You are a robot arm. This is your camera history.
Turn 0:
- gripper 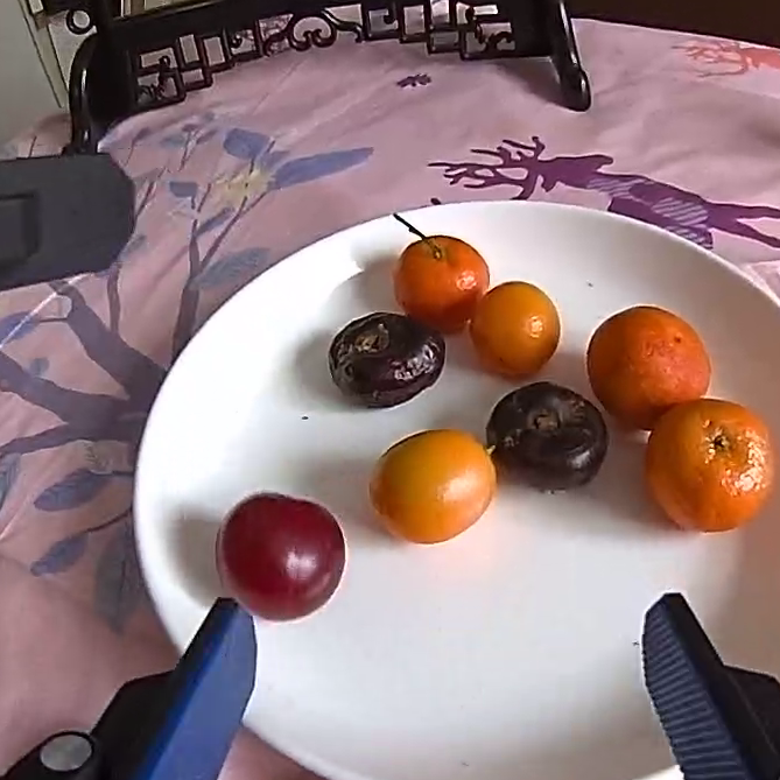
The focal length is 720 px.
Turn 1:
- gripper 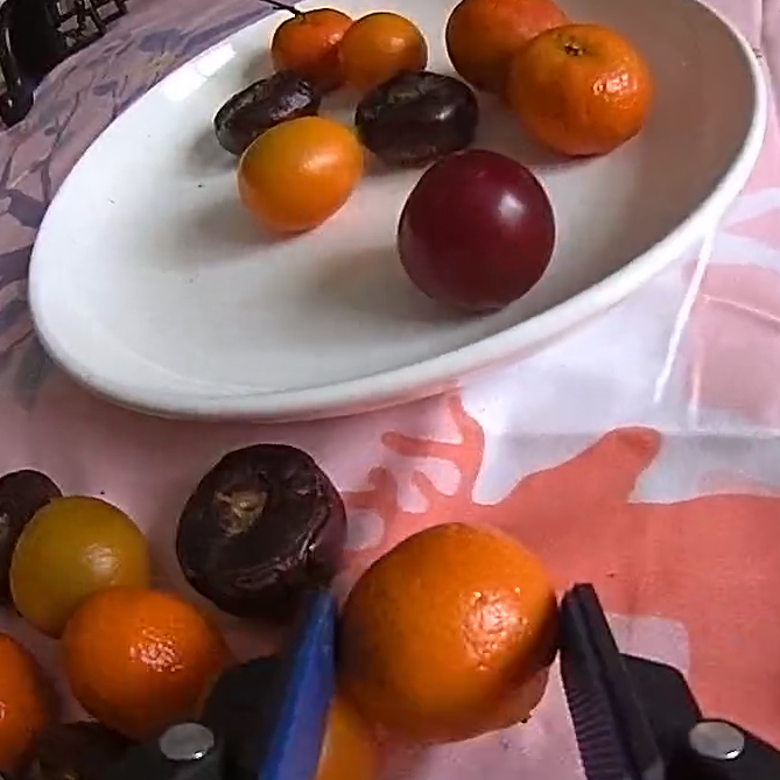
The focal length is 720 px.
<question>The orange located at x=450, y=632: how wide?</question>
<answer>0.034m.</answer>
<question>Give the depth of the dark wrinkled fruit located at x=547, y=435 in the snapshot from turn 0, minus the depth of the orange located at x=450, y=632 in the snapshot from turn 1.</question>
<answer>0.131m.</answer>
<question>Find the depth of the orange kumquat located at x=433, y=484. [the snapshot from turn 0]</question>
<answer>0.220m.</answer>
